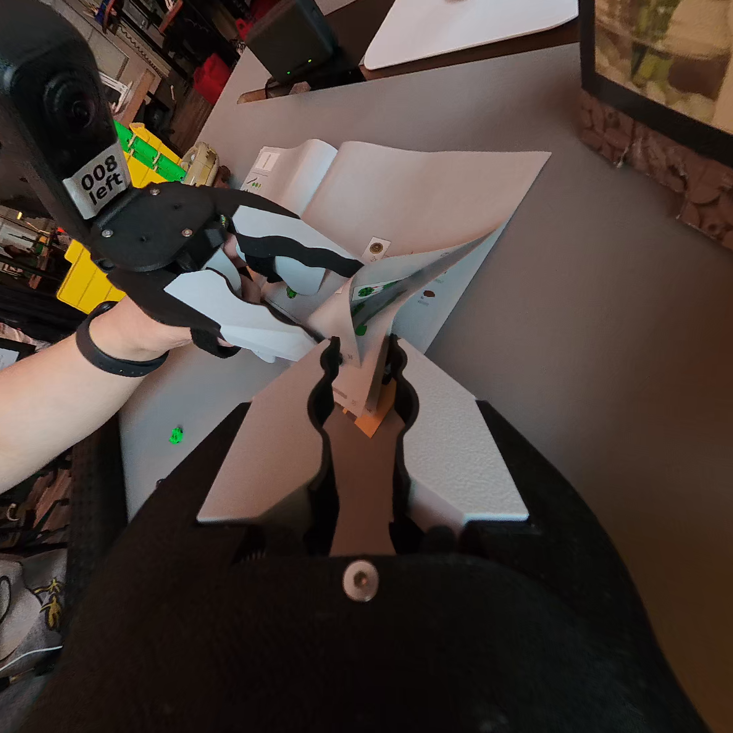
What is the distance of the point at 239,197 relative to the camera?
0.660 feet

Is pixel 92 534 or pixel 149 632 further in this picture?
pixel 92 534

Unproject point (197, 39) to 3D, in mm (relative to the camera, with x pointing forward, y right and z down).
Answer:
(3498, -1922, -3724)

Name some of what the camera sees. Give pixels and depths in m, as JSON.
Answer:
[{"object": "booklet", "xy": [416, 190], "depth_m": 0.206}, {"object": "white board", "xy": [476, 28], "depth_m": 0.213}]

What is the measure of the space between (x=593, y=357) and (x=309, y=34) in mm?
446

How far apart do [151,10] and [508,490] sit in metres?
6.794

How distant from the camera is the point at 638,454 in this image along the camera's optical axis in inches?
4.11

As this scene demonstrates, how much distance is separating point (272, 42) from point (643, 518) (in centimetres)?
55.3

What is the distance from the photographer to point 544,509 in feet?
0.212

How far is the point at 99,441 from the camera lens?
39.5 centimetres

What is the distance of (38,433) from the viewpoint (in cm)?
29.6

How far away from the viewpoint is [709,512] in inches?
3.60

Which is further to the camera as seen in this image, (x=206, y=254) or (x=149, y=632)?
(x=206, y=254)

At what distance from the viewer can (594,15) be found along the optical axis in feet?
0.339

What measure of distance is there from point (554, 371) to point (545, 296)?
0.115 feet

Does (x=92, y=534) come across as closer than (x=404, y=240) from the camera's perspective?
No

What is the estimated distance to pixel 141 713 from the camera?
0.125 feet

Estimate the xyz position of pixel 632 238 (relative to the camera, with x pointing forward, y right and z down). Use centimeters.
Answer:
(12.4, 10.7, -5.1)
